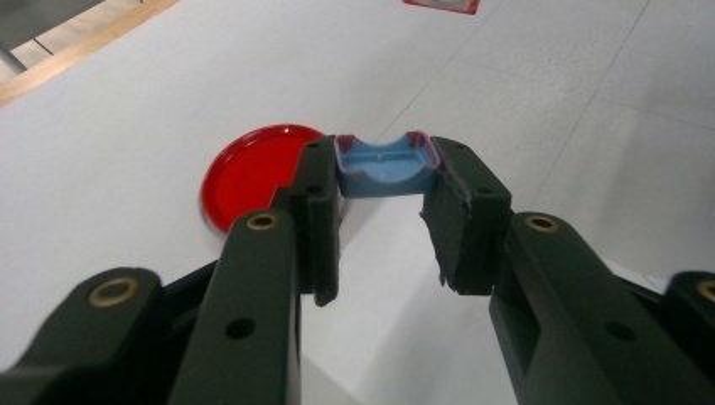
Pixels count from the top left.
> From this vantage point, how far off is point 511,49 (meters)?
I'd estimate 0.252 m.
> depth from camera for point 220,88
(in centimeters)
It's about 27.3 cm away.
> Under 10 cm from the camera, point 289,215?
Yes
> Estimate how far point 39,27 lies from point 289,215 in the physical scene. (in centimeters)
Around 171.2 cm.
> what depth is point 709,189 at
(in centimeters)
17.1 cm from the camera.
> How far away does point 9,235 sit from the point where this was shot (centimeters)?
That's 21.5 cm.
